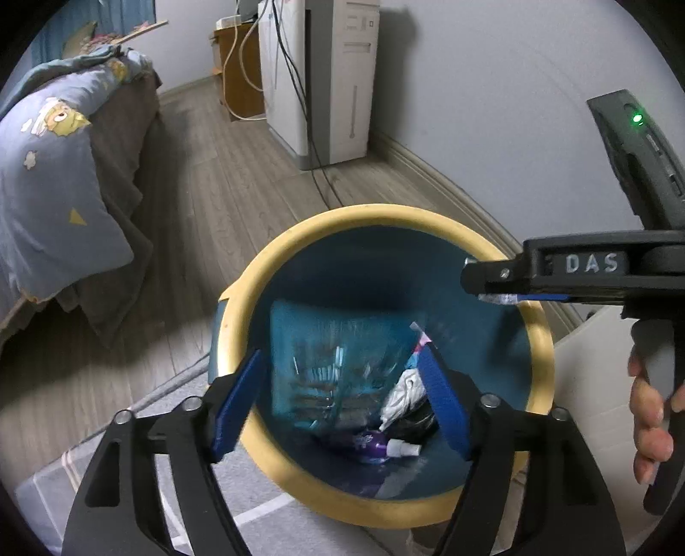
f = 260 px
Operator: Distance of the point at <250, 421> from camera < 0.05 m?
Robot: no
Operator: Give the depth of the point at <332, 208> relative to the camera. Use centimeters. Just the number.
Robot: 63.9
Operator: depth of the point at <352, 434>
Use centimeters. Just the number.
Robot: 27.3
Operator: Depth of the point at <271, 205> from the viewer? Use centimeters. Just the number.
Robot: 63.9
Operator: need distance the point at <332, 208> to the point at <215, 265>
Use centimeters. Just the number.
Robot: 31.3
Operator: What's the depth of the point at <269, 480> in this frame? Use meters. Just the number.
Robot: 0.133
